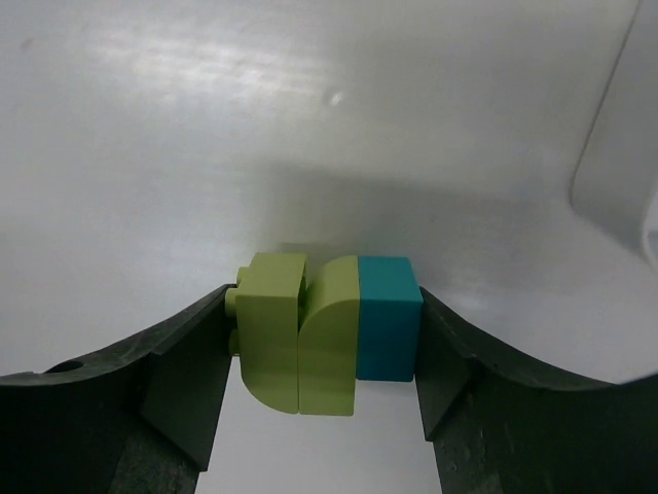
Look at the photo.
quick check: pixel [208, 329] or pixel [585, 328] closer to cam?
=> pixel [208, 329]
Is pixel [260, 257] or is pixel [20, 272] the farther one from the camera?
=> pixel [20, 272]
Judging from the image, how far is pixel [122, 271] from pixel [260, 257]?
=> approximately 7.0 centimeters
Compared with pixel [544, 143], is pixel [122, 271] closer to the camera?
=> no
